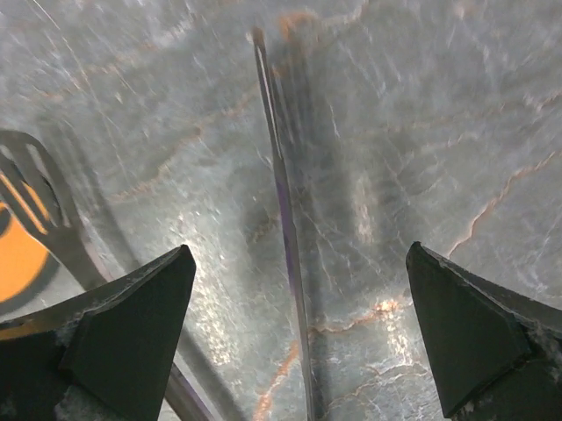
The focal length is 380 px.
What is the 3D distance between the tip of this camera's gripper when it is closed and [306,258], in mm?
45

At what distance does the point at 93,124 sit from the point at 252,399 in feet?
0.55

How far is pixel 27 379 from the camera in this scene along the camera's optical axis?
64 mm

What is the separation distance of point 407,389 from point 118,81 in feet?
0.71

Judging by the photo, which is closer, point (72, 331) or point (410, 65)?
point (72, 331)

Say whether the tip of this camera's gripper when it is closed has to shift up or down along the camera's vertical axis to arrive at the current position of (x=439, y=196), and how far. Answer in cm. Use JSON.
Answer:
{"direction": "up", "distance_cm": 2.4}

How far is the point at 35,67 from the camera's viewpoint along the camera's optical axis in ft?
0.65

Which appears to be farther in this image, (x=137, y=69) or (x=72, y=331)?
(x=137, y=69)

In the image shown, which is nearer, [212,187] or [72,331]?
[72,331]

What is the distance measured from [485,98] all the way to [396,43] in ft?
0.17

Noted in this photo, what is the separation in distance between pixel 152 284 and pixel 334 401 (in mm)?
136

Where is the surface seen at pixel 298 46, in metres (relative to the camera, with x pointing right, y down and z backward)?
(0.009, -0.079, -0.184)

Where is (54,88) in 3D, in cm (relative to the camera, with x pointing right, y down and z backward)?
(-11.5, -6.2, -19.9)

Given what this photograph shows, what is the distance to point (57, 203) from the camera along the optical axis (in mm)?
204

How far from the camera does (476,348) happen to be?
0.292ft

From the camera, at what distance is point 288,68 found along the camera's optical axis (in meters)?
0.18

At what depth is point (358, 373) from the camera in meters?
0.20

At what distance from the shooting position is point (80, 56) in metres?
0.20

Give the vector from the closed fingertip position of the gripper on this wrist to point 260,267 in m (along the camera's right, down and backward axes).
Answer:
(-0.018, 0.012, -0.047)

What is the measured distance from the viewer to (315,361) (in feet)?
0.65

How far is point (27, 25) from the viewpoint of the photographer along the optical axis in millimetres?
197

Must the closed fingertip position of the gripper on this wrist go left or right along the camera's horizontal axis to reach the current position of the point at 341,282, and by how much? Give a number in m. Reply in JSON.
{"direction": "right", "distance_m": 0.023}

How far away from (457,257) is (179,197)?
0.472 ft

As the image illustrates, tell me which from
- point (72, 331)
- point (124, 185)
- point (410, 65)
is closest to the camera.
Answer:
point (72, 331)

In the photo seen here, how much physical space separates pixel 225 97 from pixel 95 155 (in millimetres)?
74

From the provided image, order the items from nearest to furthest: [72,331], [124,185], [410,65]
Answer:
[72,331], [410,65], [124,185]

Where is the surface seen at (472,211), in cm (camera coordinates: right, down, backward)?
(9.5, 0.1, -18.3)
